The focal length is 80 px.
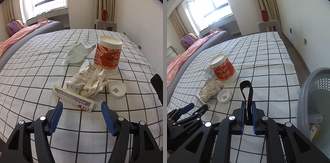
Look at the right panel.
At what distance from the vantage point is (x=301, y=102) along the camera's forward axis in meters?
0.119

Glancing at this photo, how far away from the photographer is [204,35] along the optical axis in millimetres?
2025

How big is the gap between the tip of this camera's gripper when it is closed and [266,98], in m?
0.056

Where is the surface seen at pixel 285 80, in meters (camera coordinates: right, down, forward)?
(0.096, -0.003, 0.182)

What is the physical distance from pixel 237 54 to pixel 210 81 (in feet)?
0.635

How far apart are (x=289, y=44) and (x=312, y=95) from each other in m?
1.196

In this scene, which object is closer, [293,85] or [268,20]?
[293,85]

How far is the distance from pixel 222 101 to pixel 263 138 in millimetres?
138

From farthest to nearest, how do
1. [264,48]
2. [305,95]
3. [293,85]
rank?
[264,48]
[293,85]
[305,95]

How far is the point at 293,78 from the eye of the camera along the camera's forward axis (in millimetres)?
177

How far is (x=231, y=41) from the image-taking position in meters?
0.531

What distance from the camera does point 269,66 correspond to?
0.229m

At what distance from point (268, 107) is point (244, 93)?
69mm

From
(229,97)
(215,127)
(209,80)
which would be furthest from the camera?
(209,80)

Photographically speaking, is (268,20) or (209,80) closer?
(209,80)

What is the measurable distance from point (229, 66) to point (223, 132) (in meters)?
0.184

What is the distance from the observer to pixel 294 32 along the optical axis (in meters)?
0.783

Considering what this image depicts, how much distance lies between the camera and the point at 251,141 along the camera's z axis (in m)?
0.115

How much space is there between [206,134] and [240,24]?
2.174 meters

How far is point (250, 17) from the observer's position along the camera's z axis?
140.6 cm

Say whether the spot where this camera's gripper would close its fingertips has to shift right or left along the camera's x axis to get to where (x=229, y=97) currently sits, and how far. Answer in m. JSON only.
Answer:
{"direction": "left", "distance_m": 0.051}

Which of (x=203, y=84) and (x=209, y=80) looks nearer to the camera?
(x=209, y=80)

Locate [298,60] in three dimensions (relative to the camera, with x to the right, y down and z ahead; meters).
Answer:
(0.631, -0.267, 0.792)

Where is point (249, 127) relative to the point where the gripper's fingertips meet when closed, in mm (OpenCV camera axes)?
(0, 53, 8)

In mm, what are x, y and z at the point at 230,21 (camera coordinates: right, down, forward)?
(-532, -1751, 1685)

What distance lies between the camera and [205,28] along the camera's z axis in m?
1.837

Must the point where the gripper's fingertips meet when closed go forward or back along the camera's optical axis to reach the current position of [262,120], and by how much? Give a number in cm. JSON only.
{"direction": "back", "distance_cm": 5.6}
